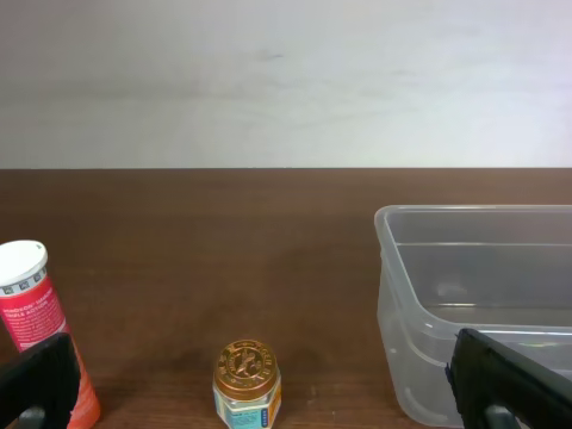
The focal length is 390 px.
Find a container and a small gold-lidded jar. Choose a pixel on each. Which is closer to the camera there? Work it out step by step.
Container: at (527, 273), depth ≈ 31.4 cm
Small gold-lidded jar: at (247, 373), depth ≈ 23.7 cm
Compare the depths: 23.7 < 31.4
Answer: small gold-lidded jar
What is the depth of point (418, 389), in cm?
22.7
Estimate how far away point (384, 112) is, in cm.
59.2
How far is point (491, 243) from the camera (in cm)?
30.2
